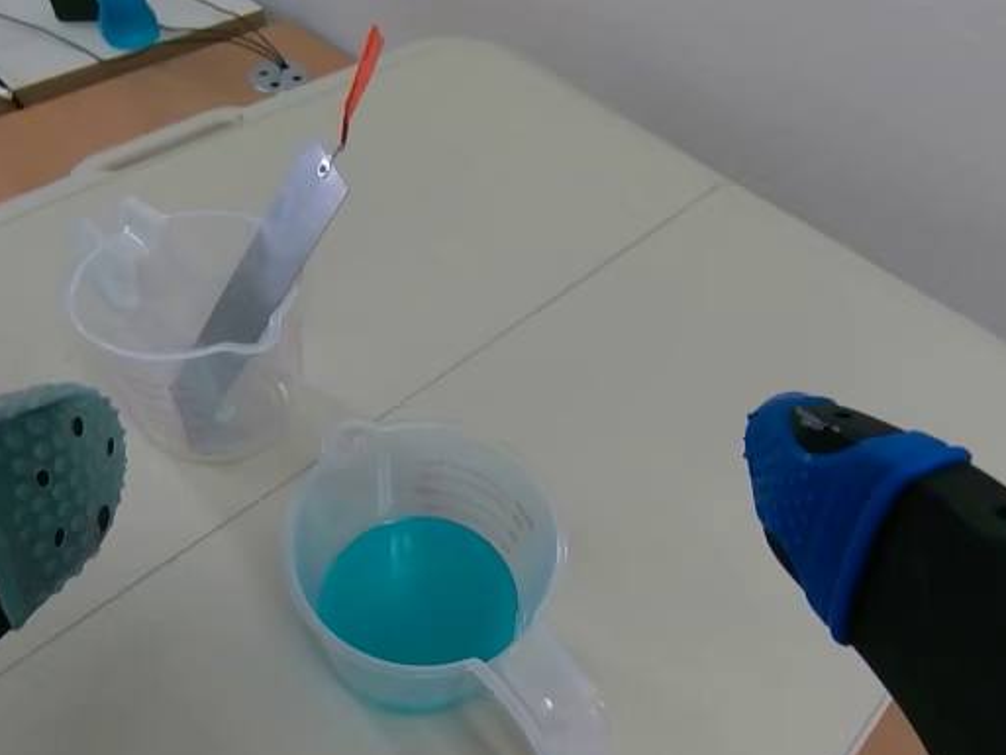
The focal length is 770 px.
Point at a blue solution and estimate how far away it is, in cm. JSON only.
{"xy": [126, 18], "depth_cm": 92.7}
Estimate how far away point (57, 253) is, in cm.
44.0
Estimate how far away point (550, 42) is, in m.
0.76
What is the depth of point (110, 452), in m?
0.11
